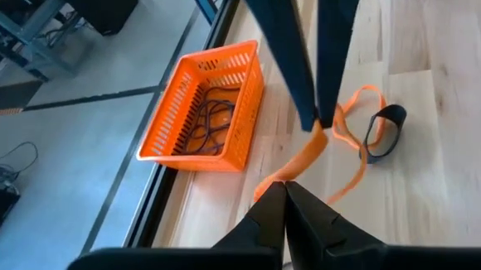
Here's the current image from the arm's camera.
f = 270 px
If the gripper were to line up with the orange basket seen at (182, 132), would it shift left or right? Use a full sentence. Aligning the TCP with the orange basket seen at (182, 132) requires a shift to the left.
Determine the axial distance between the fingertips and the orange basket seen at (182, 132). I need it in centimeters. Use a full sentence. Moving straight along its axis, the tool tip reaches the level of the orange basket seen at (182, 132) after 22.0 centimetres.
